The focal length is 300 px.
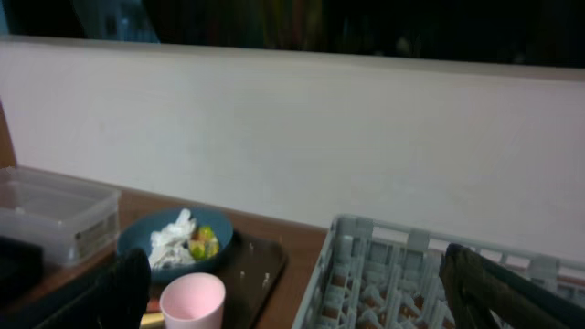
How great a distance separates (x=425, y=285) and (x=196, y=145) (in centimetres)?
55.6

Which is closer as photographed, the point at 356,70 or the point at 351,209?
the point at 356,70

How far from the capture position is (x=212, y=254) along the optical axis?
1.713ft

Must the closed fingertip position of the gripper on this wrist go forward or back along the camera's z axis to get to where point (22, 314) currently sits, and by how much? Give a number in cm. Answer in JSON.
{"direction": "back", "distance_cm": 3.7}

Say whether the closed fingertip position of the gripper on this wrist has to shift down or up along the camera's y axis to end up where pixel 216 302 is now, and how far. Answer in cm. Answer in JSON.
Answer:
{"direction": "down", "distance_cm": 14.7}

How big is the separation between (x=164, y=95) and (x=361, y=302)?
601 mm

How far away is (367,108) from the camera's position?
0.580 meters

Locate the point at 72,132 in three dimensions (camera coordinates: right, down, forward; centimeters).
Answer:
(-59.6, -8.3, 80.7)

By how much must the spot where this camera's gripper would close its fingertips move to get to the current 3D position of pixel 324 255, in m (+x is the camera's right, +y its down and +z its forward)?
(0.051, 0.101, 0.340)

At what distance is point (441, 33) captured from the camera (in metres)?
0.532

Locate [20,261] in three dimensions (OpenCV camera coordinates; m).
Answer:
(-0.466, 0.171, 0.509)

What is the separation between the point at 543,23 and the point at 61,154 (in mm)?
1154

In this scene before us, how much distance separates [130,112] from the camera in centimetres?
73.5

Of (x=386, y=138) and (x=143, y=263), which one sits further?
(x=386, y=138)

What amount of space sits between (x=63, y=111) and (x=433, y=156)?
92.5 centimetres

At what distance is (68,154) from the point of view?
2.744 feet

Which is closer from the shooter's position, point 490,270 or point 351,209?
point 490,270

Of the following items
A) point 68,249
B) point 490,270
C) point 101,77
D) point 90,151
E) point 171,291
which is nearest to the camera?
point 490,270

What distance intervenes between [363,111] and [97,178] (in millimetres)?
747

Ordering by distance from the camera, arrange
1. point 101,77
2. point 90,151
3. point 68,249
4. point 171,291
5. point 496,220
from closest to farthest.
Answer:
point 171,291
point 68,249
point 496,220
point 101,77
point 90,151

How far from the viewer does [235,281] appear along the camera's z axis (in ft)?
1.657

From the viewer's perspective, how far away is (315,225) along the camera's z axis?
27.13 inches

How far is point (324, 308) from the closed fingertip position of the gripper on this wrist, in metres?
0.407

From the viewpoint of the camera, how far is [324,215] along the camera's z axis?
0.675 meters

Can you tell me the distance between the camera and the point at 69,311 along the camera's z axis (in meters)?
0.063

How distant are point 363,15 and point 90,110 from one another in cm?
70.6

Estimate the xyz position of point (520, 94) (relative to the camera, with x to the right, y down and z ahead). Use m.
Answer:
(0.397, -0.118, 0.505)
